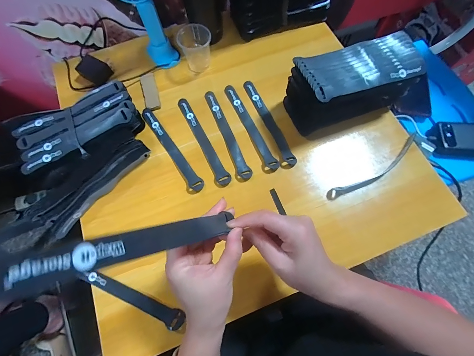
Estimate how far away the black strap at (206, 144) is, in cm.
44.3
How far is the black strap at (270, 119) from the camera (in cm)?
45.7
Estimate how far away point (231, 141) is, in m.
0.448
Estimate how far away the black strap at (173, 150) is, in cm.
43.9
